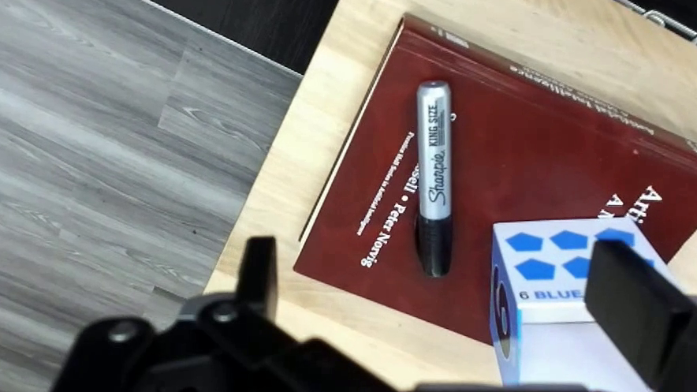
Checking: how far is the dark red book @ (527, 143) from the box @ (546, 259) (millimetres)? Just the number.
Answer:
76
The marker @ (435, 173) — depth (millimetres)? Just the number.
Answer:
372
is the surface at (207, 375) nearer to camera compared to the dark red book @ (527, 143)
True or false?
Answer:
true
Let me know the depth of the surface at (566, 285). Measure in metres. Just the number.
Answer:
0.351
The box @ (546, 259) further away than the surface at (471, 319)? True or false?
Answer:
false
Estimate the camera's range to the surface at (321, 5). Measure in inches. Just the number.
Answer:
48.1
